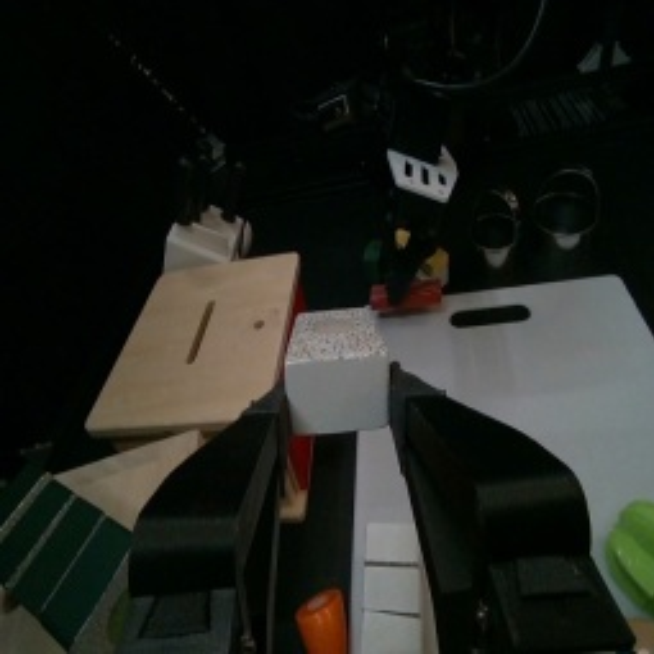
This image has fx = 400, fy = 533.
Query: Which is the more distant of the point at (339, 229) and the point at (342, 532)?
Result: The point at (339, 229)
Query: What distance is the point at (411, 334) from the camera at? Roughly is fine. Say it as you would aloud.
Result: Forty centimetres
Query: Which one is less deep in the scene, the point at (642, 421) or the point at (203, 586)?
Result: The point at (203, 586)
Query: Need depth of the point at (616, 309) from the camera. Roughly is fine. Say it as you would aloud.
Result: Thirty-six centimetres
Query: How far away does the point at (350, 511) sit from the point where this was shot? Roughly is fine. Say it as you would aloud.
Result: Thirty-one centimetres
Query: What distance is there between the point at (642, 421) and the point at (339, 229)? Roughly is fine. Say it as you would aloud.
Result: Thirty-six centimetres
